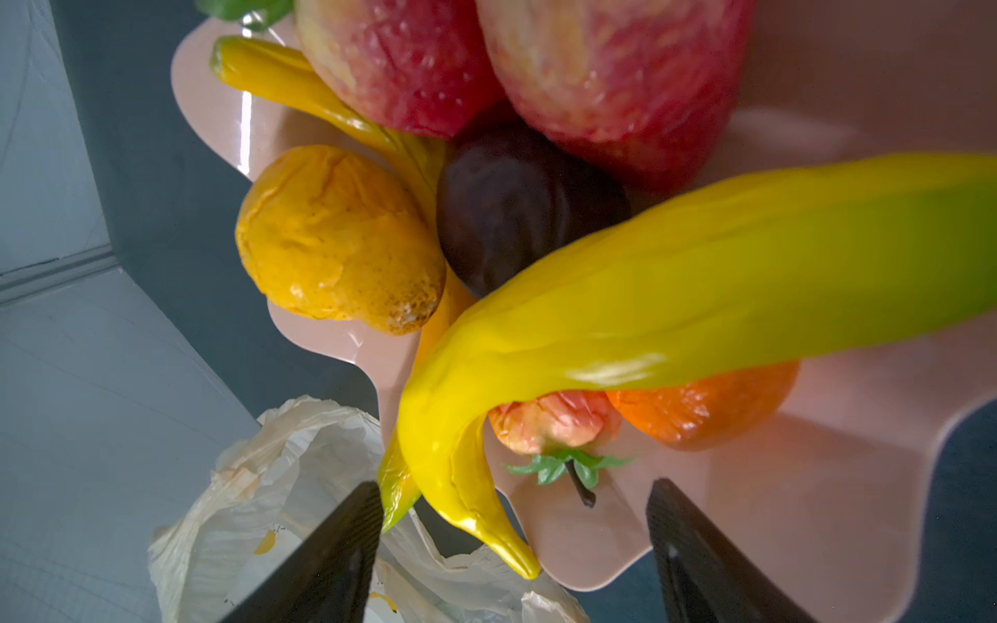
Do you know how far the fingertips are from the pink dish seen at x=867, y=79? (Unit: cm) Answer in a sentence.
Right now, the pink dish is 11.6 cm from the gripper tips.
